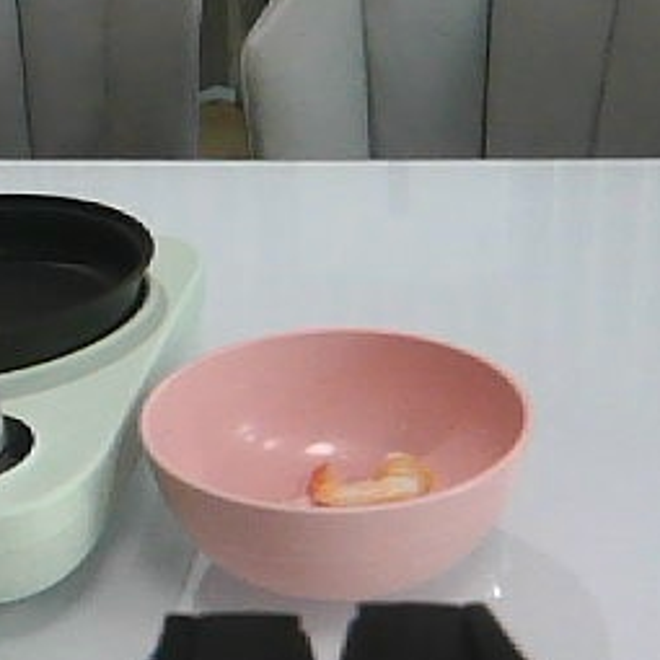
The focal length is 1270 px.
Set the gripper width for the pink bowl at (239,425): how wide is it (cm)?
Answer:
11.7 cm
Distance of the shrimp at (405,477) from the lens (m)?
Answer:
0.450 m
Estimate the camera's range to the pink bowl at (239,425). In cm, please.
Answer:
47.1 cm
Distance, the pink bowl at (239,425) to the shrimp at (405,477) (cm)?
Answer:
6.5 cm
